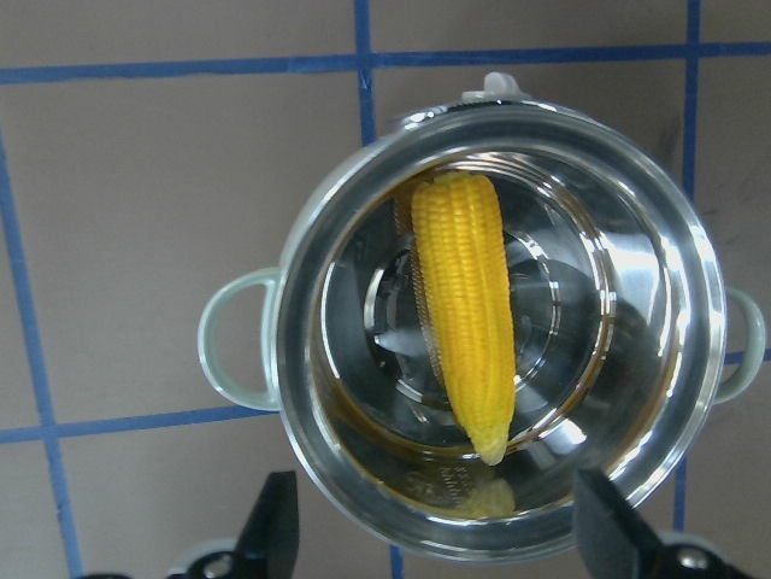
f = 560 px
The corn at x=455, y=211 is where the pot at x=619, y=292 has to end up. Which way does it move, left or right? left
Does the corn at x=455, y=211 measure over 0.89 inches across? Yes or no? yes
